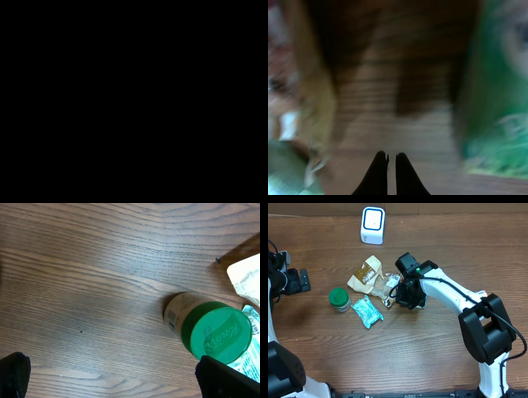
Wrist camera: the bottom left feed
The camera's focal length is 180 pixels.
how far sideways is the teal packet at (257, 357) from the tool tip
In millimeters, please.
Right 208 mm.
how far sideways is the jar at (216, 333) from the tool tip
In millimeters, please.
Right 108 mm.
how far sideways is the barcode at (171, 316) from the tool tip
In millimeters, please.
Right 78 mm.
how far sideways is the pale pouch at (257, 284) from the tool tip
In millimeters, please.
Right 180 mm.
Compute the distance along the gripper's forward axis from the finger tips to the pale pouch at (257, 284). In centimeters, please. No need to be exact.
13 cm.
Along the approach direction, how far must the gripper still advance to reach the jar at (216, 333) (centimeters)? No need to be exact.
8 cm.
